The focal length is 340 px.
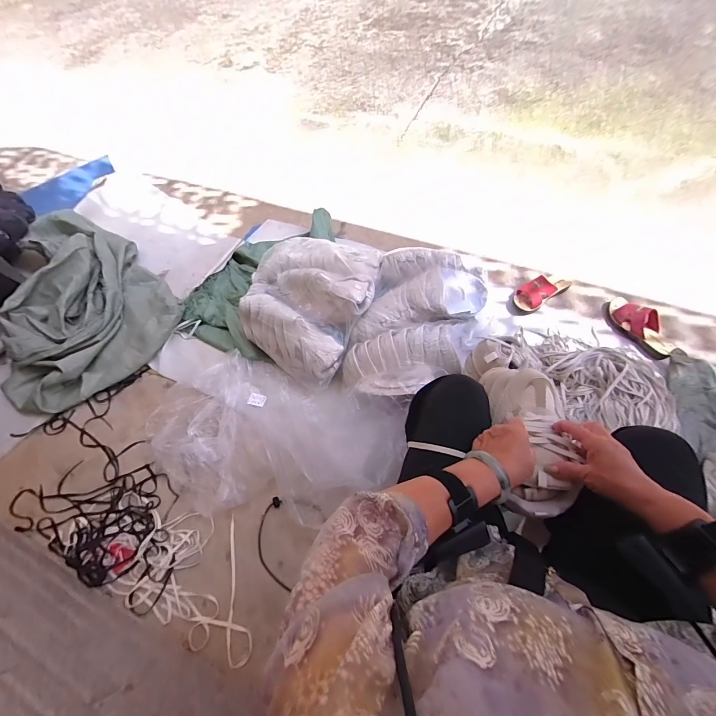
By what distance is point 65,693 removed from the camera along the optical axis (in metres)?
0.521

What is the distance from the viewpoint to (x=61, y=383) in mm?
1075

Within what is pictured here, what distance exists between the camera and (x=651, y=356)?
1122 mm

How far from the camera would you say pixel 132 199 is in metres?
1.595

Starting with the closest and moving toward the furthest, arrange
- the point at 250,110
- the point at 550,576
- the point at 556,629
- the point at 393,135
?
the point at 556,629
the point at 550,576
the point at 393,135
the point at 250,110

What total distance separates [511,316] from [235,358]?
0.915 metres

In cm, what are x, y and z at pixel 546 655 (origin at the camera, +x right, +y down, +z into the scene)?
(12.1, 19.2, 22.2)

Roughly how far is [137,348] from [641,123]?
104.71 inches

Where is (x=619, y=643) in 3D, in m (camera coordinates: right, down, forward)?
(0.183, 0.200, 0.241)

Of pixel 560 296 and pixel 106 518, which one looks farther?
pixel 560 296

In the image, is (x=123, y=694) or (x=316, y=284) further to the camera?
(x=316, y=284)

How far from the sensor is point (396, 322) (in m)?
1.003

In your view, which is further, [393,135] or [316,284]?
[393,135]

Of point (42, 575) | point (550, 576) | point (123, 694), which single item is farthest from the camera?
point (42, 575)

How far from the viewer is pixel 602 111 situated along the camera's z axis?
77.92 inches

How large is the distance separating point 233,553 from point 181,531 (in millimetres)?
150

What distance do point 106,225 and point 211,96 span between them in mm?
1304

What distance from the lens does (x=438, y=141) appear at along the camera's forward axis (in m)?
1.806

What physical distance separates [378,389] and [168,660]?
72.2cm

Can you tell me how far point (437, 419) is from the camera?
58.2 cm

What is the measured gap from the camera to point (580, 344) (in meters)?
1.123

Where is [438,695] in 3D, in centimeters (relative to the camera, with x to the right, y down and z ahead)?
(4.3, 17.9, 18.2)
